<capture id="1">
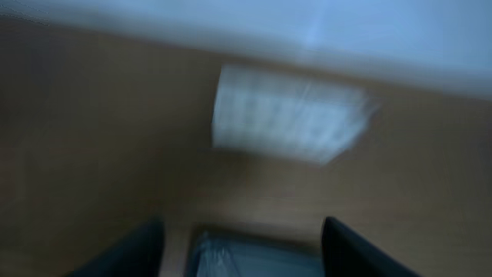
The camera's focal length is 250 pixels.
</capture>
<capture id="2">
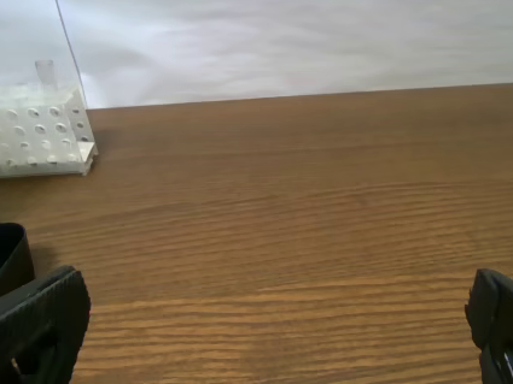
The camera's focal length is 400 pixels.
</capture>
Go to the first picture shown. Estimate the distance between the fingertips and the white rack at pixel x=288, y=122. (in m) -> 0.339
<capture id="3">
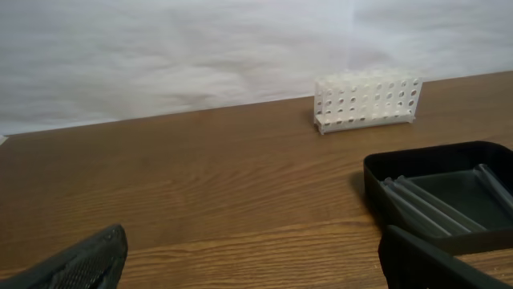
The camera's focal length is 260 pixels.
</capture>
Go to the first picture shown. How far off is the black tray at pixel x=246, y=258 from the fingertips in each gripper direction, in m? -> 0.002 to the right, 0.219 down, 0.159 forward
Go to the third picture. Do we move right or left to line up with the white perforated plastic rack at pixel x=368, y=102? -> right
